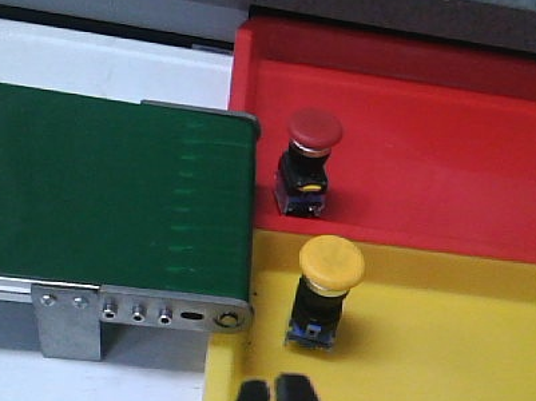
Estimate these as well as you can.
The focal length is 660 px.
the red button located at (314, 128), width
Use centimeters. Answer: 3.5 centimeters
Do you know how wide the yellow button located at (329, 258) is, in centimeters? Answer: 3.6 centimeters
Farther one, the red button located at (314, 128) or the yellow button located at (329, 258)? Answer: the red button
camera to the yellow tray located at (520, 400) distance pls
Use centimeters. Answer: 41.3 centimeters
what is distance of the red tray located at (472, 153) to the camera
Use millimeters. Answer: 566 millimeters
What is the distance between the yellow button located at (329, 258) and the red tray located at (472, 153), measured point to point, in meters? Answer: 0.261 meters
